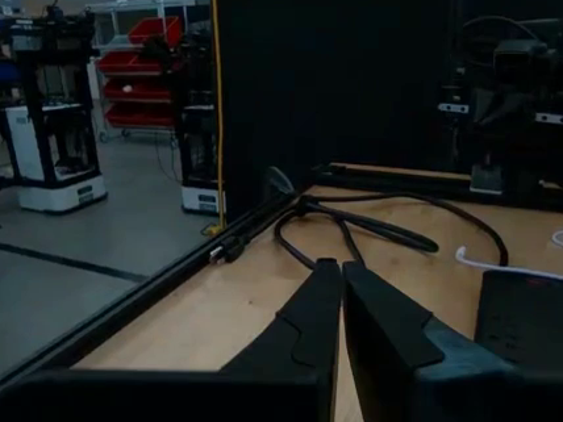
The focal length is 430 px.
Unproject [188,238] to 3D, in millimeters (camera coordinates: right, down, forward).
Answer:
(-527, 157, 2460)

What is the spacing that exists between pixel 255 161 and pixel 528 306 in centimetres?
121.6

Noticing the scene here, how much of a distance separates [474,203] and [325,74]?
0.742 metres

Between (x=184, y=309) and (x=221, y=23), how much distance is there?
124.3 centimetres

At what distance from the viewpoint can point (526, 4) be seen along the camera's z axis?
0.971m

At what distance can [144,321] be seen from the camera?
0.413 m

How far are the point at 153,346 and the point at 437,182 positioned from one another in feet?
1.872

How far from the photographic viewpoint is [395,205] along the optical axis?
26.76 inches

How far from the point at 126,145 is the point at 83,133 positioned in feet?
5.443

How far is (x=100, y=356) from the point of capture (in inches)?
14.41

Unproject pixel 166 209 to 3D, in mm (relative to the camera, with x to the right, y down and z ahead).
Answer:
(-770, -9, 2891)

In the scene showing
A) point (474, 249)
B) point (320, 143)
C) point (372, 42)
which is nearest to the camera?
point (474, 249)

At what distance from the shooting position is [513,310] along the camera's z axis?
1.197ft

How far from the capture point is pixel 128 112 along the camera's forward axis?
4.403 meters

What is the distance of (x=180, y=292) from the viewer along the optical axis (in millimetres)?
459

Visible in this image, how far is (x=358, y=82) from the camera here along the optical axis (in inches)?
48.69

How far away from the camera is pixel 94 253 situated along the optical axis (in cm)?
230.2

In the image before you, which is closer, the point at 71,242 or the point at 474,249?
the point at 474,249

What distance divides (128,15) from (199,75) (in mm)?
2570

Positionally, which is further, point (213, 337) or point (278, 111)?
point (278, 111)

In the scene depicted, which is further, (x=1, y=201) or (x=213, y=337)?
(x=1, y=201)

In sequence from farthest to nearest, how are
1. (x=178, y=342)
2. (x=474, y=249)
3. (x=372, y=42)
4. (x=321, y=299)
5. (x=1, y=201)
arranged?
(x=1, y=201) → (x=372, y=42) → (x=474, y=249) → (x=178, y=342) → (x=321, y=299)

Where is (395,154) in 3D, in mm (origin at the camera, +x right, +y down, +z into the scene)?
(335, -166, 1238)
